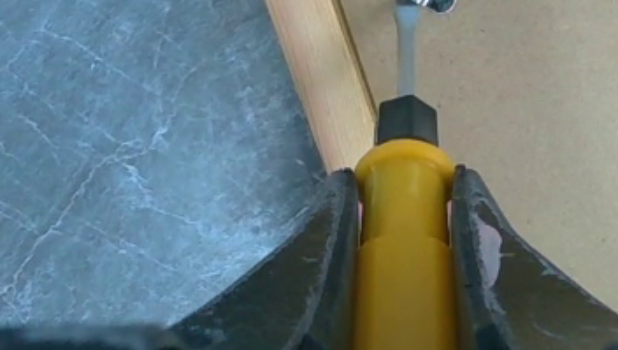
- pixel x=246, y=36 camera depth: 20 cm.
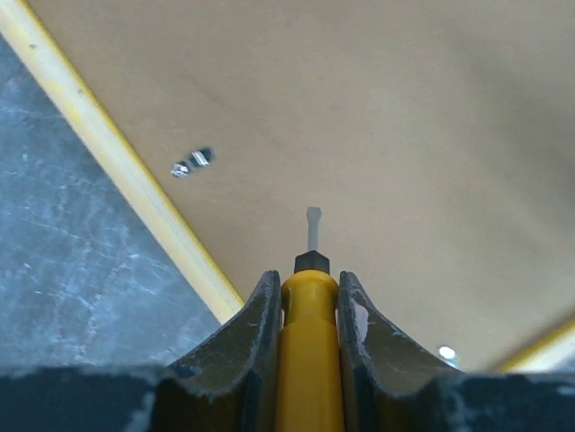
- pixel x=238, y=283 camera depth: 25 cm.
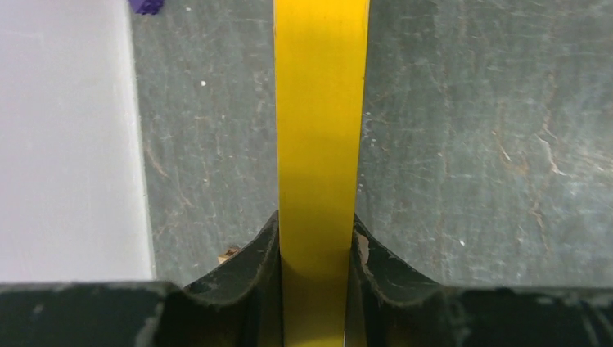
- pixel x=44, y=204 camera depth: 56 cm.
